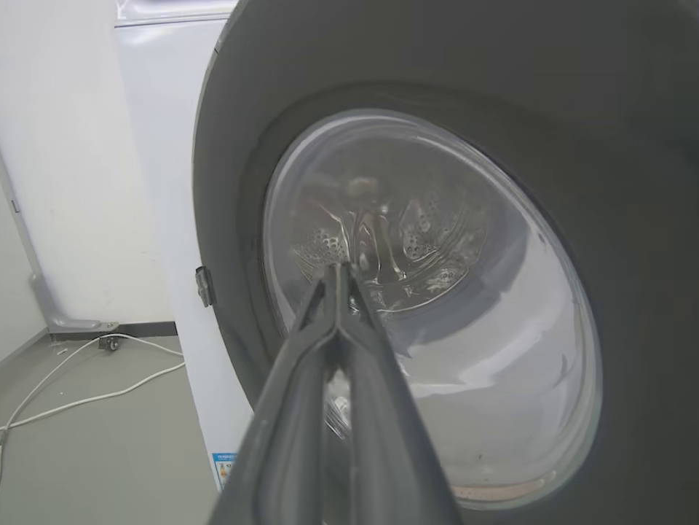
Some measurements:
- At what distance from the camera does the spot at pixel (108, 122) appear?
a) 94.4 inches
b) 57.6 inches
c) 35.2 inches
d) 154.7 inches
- c)
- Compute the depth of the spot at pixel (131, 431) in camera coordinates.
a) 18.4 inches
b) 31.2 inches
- b)
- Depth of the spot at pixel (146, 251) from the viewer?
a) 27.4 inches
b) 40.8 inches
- b)
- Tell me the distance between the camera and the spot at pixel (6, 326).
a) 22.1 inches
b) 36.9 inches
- b)
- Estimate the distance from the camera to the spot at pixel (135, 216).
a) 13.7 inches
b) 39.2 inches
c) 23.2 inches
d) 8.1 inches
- b)
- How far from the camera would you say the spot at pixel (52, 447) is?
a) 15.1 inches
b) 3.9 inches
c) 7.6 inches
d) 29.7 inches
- d)
